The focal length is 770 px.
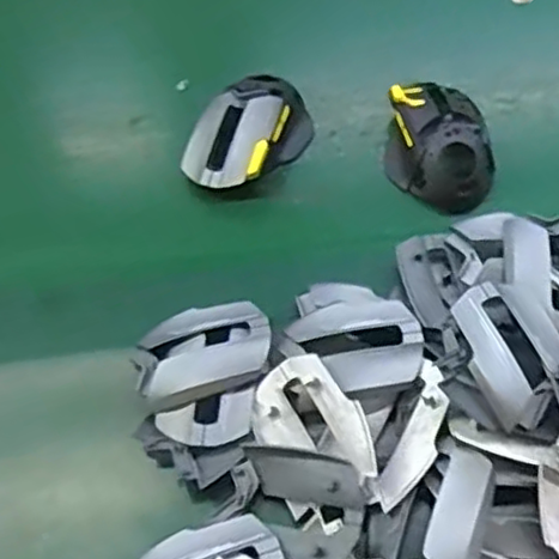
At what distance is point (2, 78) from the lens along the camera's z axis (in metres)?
0.850

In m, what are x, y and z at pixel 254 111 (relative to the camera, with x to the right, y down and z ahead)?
(-0.018, -0.121, 0.554)

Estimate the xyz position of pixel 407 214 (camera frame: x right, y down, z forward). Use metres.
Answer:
(0.089, -0.045, 0.528)

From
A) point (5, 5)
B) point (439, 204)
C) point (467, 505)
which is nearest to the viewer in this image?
point (467, 505)

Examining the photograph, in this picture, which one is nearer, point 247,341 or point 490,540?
point 490,540

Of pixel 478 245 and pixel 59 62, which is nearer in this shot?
pixel 478 245

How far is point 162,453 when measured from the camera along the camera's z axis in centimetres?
44.2

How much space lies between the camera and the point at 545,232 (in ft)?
1.506

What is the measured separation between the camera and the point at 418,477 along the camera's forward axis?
0.413 meters

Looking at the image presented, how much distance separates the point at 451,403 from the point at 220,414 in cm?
12.7

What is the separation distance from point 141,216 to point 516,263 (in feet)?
0.891

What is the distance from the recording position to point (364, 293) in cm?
46.9

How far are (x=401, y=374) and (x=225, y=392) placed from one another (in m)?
0.098

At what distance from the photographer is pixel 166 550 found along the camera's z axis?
16.27 inches

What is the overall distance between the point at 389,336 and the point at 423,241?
0.269ft

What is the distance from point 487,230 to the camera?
47.5 cm

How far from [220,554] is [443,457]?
0.122 m

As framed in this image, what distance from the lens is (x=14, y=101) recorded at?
0.866 m

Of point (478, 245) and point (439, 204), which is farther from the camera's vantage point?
point (439, 204)

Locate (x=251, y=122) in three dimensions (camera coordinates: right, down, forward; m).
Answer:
(-0.019, -0.112, 0.551)

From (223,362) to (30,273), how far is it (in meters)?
0.185

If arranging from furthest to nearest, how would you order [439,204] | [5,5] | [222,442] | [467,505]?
[5,5]
[439,204]
[222,442]
[467,505]

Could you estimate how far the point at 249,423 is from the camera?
442mm
